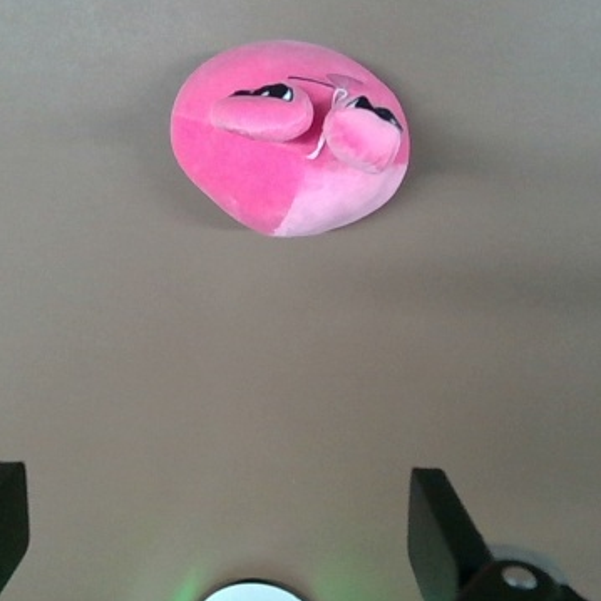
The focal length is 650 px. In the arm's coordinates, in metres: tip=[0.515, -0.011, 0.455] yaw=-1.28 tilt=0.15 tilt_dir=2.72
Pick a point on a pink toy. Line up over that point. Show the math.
Pink toy: at (290, 131)
Going straight down, the gripper lands at: (293, 235)
Offset right in the picture ≈ 0.007 m
Offset up in the picture ≈ 0.093 m
Picture right, in the arm's axes = (cos(yaw), sin(yaw)) = (cos(-1.28), sin(-1.28)) = (0.287, -0.958)
Picture up, in the arm's axes = (-sin(yaw), cos(yaw)) = (0.958, 0.287)
Move = offset right × picture right + offset up × picture up = 0.007 × (0.287, -0.958) + 0.093 × (0.958, 0.287) = (0.091, 0.020) m
Target = tip + move = (0.515, -0.011) + (0.091, 0.020) = (0.606, 0.009) m
Distance to move = √(0.091² + 0.020²) = 0.093 m
Lined up before moving (within 0.02 m)? 0.093 ≥ 0.02, so no
